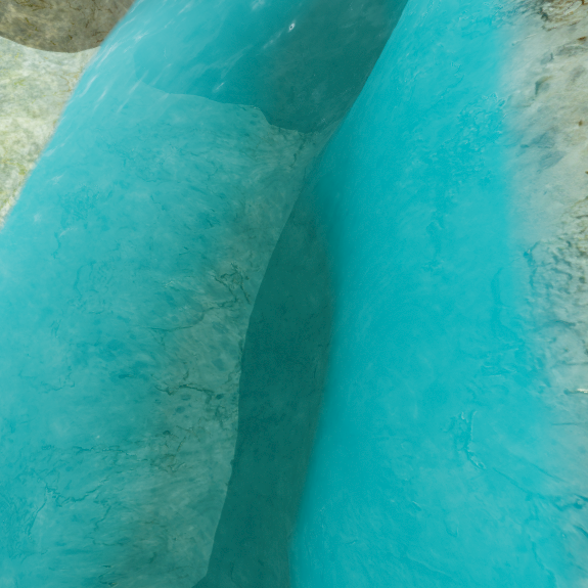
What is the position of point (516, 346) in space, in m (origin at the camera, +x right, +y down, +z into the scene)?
(2.45, 0.57, 3.73)

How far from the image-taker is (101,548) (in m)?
8.86

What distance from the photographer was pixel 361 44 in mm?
13176

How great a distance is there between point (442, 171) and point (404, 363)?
296 cm

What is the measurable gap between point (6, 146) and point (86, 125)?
8.43 feet

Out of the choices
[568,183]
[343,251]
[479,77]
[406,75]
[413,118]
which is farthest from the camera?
[343,251]

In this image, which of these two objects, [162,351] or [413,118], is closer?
[413,118]

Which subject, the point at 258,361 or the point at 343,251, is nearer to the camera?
the point at 343,251

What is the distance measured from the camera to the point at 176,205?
424 inches

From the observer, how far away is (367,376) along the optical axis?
5.49 meters

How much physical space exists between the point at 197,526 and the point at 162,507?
4.30ft

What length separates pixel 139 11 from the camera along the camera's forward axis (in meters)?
11.5

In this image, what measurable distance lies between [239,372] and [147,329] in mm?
3562

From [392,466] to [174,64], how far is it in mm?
14868

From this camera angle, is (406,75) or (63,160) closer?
(406,75)

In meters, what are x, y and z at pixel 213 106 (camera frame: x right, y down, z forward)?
(-3.13, -7.24, 12.27)

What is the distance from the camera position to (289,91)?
13.6 m

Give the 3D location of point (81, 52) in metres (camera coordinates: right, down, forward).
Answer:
(-7.81, -8.86, 11.39)

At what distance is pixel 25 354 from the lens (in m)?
9.54

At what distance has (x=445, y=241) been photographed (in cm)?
473

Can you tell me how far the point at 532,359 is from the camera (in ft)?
11.8

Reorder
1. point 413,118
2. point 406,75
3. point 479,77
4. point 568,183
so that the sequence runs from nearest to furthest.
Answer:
point 568,183 → point 479,77 → point 413,118 → point 406,75

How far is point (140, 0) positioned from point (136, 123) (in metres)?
4.80
